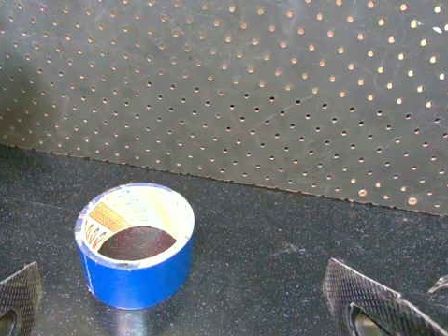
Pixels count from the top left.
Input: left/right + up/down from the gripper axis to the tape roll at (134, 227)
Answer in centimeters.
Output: Left by 5.0 cm, down by 11.0 cm
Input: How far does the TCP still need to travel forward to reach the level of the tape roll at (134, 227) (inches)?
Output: Approx. 6.1 in
